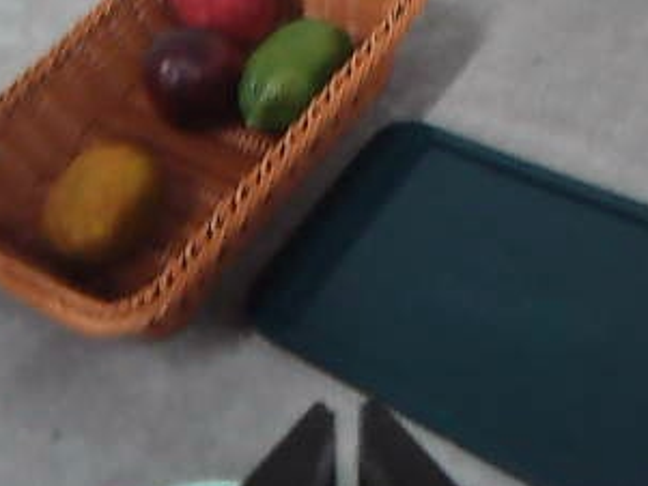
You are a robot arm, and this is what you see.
Prompt: What's the depth of the point at x=528, y=175 in this frame?
A) 0.53 m B) 0.37 m C) 0.76 m
Response: A)

Prompt: What's the depth of the point at x=453, y=386 in this frame?
A) 0.46 m B) 0.05 m C) 0.22 m D) 0.10 m
Response: A)

Prompt: What's the depth of the point at x=1, y=353 in this frame?
A) 0.54 m B) 0.25 m C) 0.17 m D) 0.37 m
Response: A)

Prompt: What's the depth of the point at x=405, y=237 in this frame?
A) 0.52 m B) 1.07 m
Response: A)

